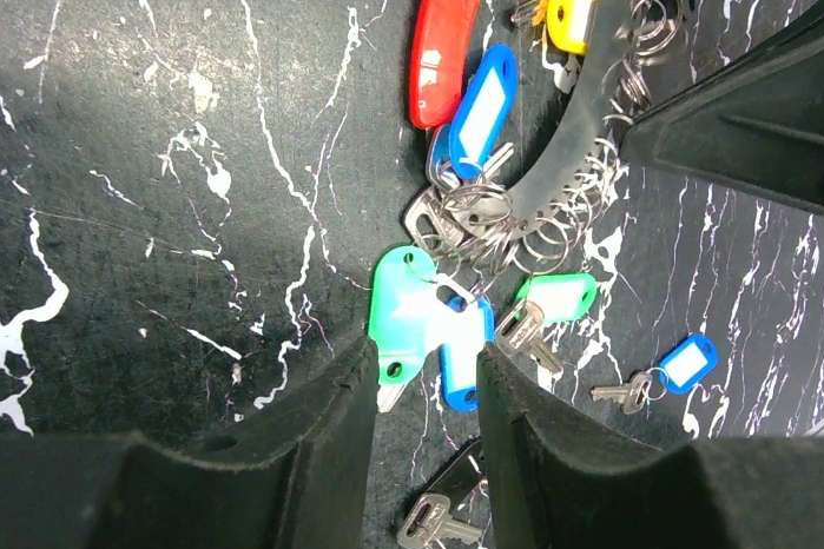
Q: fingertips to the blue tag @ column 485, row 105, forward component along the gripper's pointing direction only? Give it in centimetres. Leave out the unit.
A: 6.8
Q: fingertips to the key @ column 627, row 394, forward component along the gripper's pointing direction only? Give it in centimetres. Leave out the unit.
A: 5.1
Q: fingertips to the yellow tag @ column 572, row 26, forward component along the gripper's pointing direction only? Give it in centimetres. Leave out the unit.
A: 10.4
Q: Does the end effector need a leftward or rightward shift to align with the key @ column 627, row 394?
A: right
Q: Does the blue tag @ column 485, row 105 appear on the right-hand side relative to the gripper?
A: Yes
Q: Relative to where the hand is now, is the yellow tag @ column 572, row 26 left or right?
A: right
